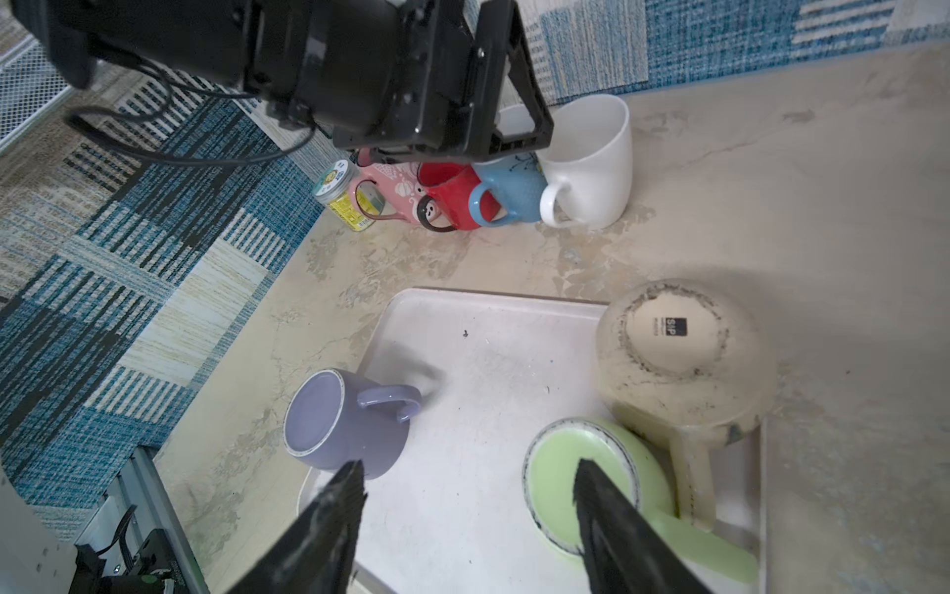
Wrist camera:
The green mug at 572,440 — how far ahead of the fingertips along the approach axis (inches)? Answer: 2.4 in
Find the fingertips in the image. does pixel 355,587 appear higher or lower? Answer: lower
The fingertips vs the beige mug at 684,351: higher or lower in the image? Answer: lower
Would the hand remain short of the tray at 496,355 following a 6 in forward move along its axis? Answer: yes
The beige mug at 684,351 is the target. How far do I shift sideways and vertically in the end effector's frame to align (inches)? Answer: 4.7 in to the right; 0.8 in down
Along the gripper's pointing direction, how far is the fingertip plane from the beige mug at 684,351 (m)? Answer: 0.086 m
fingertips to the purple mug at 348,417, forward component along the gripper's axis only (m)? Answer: 0.151 m
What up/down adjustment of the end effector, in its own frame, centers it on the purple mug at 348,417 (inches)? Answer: 5.2 in down
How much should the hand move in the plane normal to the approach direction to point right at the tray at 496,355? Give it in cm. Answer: 3.1 cm to the right; 11.9 cm down
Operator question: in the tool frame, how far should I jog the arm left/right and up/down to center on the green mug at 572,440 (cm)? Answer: 5.5 cm to the right; 5.5 cm down
